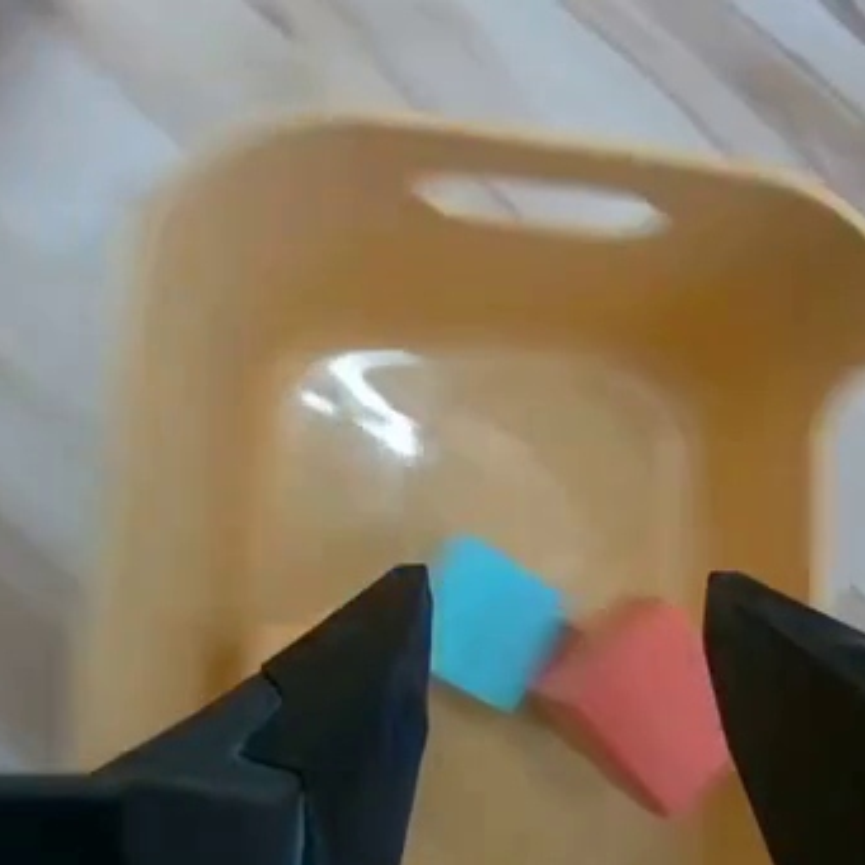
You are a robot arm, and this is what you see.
Lining my fingers up with the salmon-red block at pixel 645,696 takes a sideways move of two centimetres to the right.
For the fingertips to be even with the salmon-red block at pixel 645,696, the arm must advance four centimetres.
Only counting the approach direction, the teal block at pixel 490,617 is forward of the fingertip plane by six centimetres.
From the end effector fingertips to the yellow-orange tray at pixel 536,153 it is eight centimetres.
For pointing at the teal block at pixel 490,617, the required shift in the wrist image is down.
